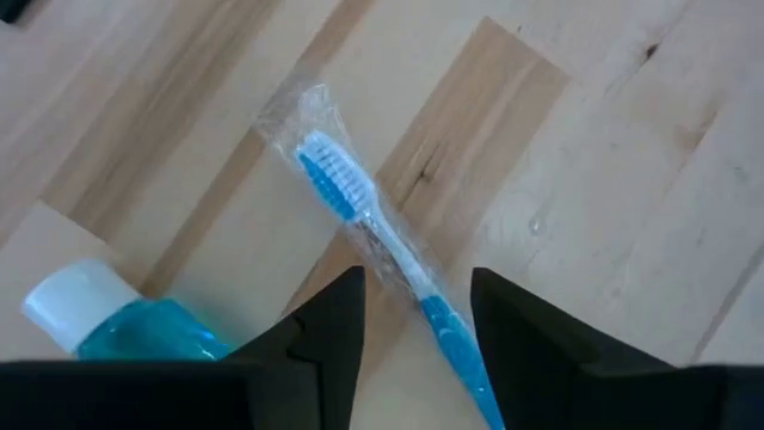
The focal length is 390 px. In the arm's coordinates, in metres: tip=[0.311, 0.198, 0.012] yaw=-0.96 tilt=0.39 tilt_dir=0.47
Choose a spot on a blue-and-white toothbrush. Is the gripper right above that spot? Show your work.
Blue-and-white toothbrush: pixel (384, 237)
Going straight down, the gripper lands at: (410, 273)
Error right in the picture ≈ -0.009 m
Error up in the picture ≈ 0.012 m
Picture right, in the arm's axes = (cos(yaw), sin(yaw)) = (cos(-0.96), sin(-0.96)) = (0.574, -0.819)
Picture up, in the arm's axes = (-sin(yaw), cos(yaw)) = (0.819, 0.574)
Move = error right × picture right + error up × picture up = -0.009 × (0.574, -0.819) + 0.012 × (0.819, 0.574) = (0.005, 0.014) m
Target = tip + move = (0.311, 0.198) + (0.005, 0.014) = (0.316, 0.212) m
Distance to move = √(0.005² + 0.014²) = 0.015 m
Lined up (within 0.02 m)? 0.015 < 0.02, so yes
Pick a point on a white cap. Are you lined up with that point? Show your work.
White cap: pixel (79, 303)
Going straight down, the gripper lands at: (410, 273)
Error right in the picture ≈ -0.095 m
Error up in the picture ≈ -0.007 m
Picture right, in the arm's axes = (cos(yaw), sin(yaw)) = (cos(-0.96), sin(-0.96)) = (0.574, -0.819)
Picture up, in the arm's axes = (-sin(yaw), cos(yaw)) = (0.819, 0.574)
Move = error right × picture right + error up × picture up = -0.095 × (0.574, -0.819) + (-0.007) × (0.819, 0.574) = (-0.060, 0.074) m
Target = tip + move = (0.311, 0.198) + (-0.060, 0.074) = (0.251, 0.272) m
Distance to move = √((-0.060)² + 0.074²) = 0.095 m
Lined up (within 0.02 m)? 0.095 ≥ 0.02, so no
